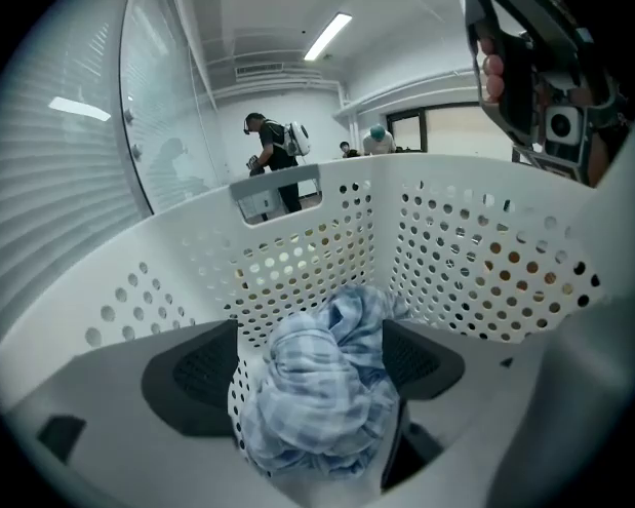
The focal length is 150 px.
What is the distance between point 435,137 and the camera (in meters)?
2.362

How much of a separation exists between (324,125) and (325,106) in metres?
0.623

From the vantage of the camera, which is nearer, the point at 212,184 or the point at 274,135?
the point at 212,184

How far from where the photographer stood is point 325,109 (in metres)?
3.456

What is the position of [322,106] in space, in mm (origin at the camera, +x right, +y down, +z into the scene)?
(163, -4215, 3381)

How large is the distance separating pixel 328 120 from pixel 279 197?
3532mm

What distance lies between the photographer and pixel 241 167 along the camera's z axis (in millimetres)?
3295

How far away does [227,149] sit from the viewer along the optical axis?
9.688ft

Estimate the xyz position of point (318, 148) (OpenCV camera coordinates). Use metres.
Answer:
(0.037, -3.013, 3.886)

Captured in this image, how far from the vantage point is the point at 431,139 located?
96.77 inches

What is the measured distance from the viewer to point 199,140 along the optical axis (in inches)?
31.56

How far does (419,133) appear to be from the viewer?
2.637 metres

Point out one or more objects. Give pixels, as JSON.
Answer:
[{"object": "cloth", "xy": [320, 400]}]

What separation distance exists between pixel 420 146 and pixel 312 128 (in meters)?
2.832

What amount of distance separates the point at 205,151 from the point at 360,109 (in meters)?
4.079

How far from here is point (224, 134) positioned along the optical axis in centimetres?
276.9
